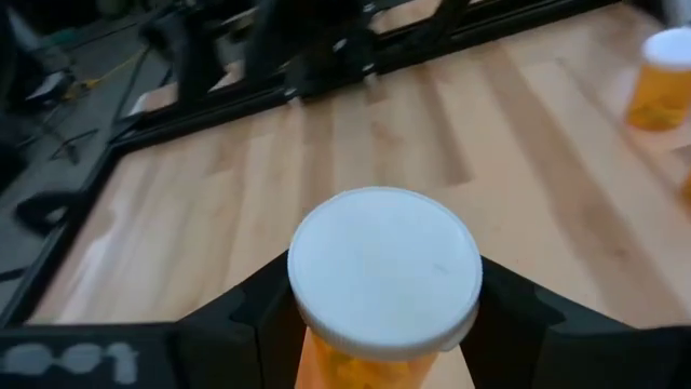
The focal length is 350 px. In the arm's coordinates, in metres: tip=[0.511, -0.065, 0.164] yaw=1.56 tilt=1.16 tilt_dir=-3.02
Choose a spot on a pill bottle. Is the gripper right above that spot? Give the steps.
Pill bottle: pixel (384, 283)
Going straight down, the gripper lands at: (380, 260)
Error right in the picture: about 0.005 m
Error up in the picture: about -0.023 m
Picture right, in the arm's axes = (cos(yaw), sin(yaw)) = (cos(1.56), sin(1.56)) = (0.011, 1.000)
Picture up, in the arm's axes = (-sin(yaw), cos(yaw)) = (-1.000, 0.011)
Move = error right * picture right + error up * picture up = 0.005 * (0.011, 1.000) + (-0.023) * (-1.000, 0.011) = (0.023, 0.005) m
New position = tip + move = (0.511, -0.065) + (0.023, 0.005) = (0.534, -0.060) m
Distance to move = sqrt(0.023^2 + 0.005^2) = 0.024 m
Lined up (within 0.02 m)? 0.024 >= 0.02, so no
